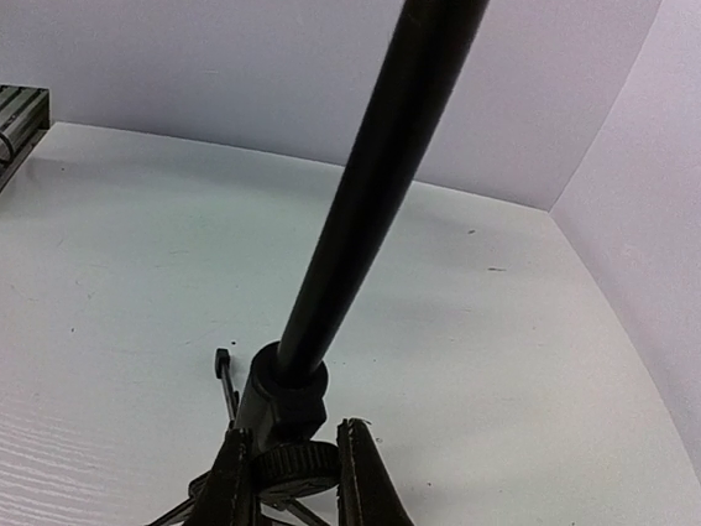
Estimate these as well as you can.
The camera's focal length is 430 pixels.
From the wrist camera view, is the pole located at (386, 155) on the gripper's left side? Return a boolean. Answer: False
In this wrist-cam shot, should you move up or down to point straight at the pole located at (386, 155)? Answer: up
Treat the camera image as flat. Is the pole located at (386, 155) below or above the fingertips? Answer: Above
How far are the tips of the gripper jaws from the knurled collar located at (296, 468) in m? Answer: 0.011
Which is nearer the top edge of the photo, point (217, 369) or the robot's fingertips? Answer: Point (217, 369)
